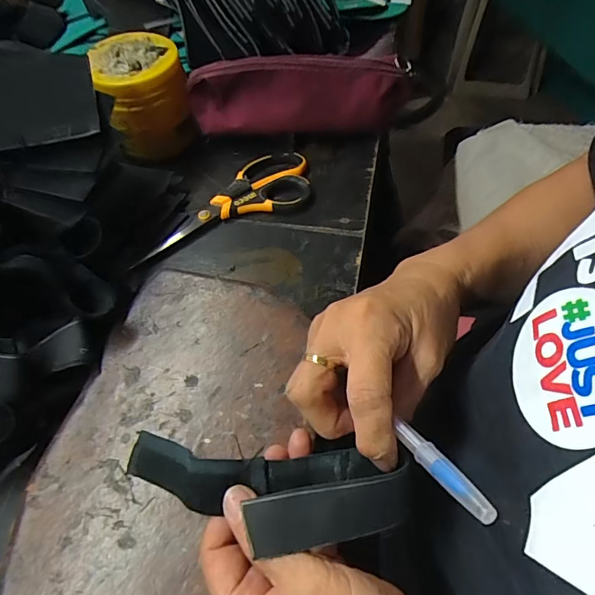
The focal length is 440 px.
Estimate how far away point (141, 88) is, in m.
0.420
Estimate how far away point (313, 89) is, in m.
0.439
